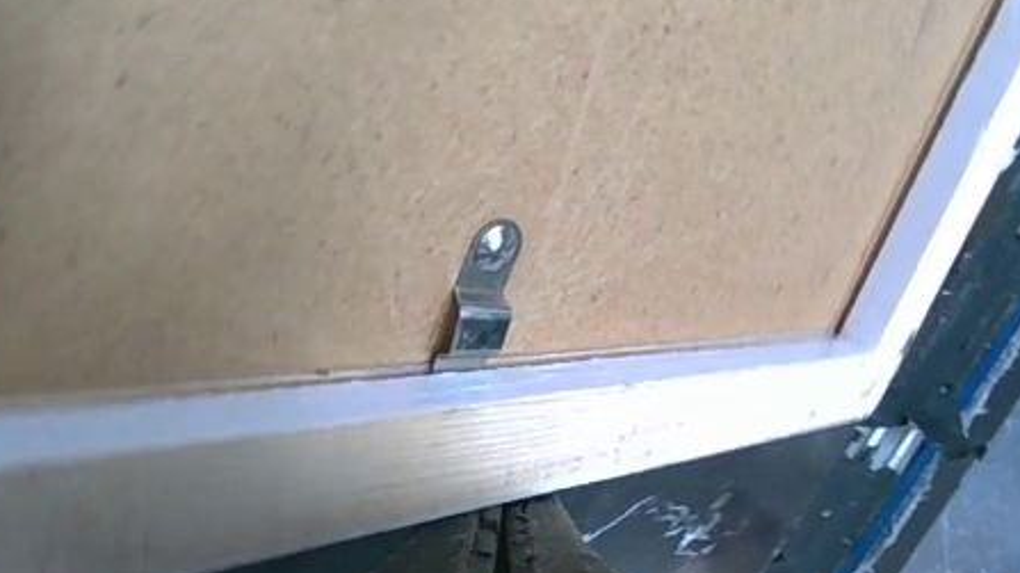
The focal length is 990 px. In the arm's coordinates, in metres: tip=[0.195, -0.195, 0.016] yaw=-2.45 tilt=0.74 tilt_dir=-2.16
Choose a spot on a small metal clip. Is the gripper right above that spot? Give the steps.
Small metal clip: pixel (482, 316)
Going straight down, the gripper lands at: (492, 469)
Gap right in the image ≈ -0.001 m
Gap up in the image ≈ 0.030 m
Image right, in the arm's axes = (cos(yaw), sin(yaw)) = (cos(-2.45), sin(-2.45)) = (-0.770, -0.638)
Image up, in the arm's axes = (-sin(yaw), cos(yaw)) = (0.638, -0.770)
Move = gap right × image right + gap up × image up = -0.001 × (-0.770, -0.638) + 0.030 × (0.638, -0.770) = (0.020, -0.022) m
Target = tip + move = (0.195, -0.195) + (0.020, -0.022) = (0.215, -0.217) m
Distance to move = √(0.020² + (-0.022)²) = 0.030 m
Lined up (within 0.02 m)? 0.030 ≥ 0.02, so no
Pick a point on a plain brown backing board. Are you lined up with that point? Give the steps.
Plain brown backing board: pixel (74, 92)
Going straight down, the gripper lands at: (492, 469)
Gap right in the image ≈ -0.045 m
Gap up in the image ≈ 0.074 m
Image right, in the arm's axes = (cos(yaw), sin(yaw)) = (cos(-2.45), sin(-2.45)) = (-0.770, -0.638)
Image up, in the arm's axes = (-sin(yaw), cos(yaw)) = (0.638, -0.770)
Move = gap right × image right + gap up × image up = -0.045 × (-0.770, -0.638) + 0.074 × (0.638, -0.770) = (0.082, -0.028) m
Target = tip + move = (0.195, -0.195) + (0.082, -0.028) = (0.277, -0.223) m
Distance to move = √(0.082² + (-0.028)²) = 0.087 m
Lined up (within 0.02 m)? 0.087 ≥ 0.02, so no
